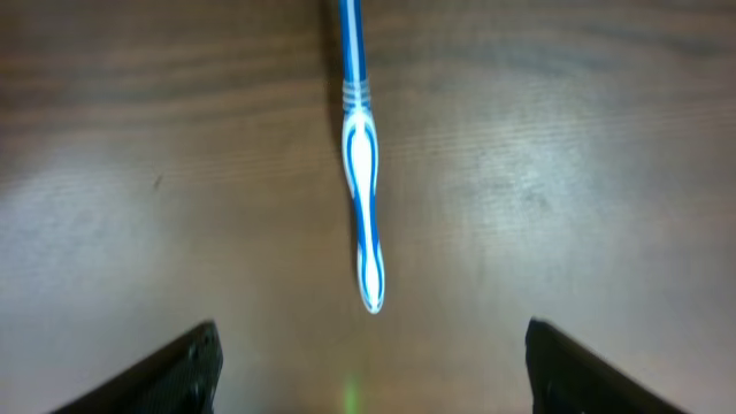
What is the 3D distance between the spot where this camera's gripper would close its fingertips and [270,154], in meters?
0.090

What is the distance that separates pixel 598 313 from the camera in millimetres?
227

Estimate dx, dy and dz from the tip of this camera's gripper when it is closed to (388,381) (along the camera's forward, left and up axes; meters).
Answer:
(0.176, -0.017, -0.093)

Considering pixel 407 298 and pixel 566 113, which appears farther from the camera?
pixel 407 298

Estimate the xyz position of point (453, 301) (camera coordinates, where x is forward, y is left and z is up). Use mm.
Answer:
(216, -52, -56)

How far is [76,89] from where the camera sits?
0.135 m

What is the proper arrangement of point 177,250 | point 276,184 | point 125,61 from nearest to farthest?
point 125,61 → point 276,184 → point 177,250

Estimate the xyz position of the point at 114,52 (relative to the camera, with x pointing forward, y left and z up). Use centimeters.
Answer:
(12.7, 8.6, 5.3)

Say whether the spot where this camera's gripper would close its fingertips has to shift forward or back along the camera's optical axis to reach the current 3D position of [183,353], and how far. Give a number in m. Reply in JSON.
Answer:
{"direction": "back", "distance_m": 0.018}

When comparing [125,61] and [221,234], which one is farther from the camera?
[221,234]

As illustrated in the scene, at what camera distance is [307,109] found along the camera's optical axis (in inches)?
5.60

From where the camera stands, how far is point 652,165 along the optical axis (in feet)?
0.529

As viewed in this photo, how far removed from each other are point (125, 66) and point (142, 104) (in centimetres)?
1.4

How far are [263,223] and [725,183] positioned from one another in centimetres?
21.2

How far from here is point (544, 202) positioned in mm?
172

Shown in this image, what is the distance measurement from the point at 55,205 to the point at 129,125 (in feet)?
0.202

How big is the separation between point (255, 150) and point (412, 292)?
0.382 feet

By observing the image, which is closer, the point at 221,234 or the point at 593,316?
the point at 221,234

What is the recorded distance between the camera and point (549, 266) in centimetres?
19.9

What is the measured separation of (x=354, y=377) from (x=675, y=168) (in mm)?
227

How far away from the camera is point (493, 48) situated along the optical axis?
5.11 inches

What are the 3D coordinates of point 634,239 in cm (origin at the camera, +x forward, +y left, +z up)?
(18.9, -13.8, -1.7)

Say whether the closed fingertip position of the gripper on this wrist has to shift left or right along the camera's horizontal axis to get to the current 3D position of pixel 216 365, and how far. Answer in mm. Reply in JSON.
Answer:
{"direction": "left", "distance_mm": 37}

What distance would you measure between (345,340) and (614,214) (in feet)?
0.548

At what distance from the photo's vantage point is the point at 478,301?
0.217 m

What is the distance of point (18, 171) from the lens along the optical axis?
156 millimetres

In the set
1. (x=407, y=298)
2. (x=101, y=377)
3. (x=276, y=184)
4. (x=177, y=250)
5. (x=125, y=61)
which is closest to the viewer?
(x=125, y=61)
